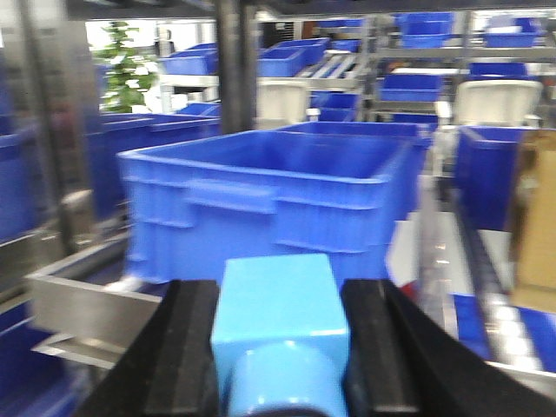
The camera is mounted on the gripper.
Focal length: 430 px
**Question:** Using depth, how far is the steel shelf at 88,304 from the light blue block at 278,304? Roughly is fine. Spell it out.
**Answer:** forty-eight centimetres

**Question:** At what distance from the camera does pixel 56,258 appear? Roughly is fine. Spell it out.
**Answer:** sixty-six centimetres

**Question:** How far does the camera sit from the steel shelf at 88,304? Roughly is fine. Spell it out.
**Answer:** fifty-two centimetres

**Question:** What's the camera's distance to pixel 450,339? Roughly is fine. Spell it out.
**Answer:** nine centimetres

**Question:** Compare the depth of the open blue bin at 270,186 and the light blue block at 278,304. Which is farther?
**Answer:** the open blue bin

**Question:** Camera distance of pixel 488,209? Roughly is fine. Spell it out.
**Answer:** eighty-seven centimetres

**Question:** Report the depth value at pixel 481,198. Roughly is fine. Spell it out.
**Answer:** eighty-nine centimetres

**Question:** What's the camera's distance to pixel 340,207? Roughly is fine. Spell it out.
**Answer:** forty-four centimetres

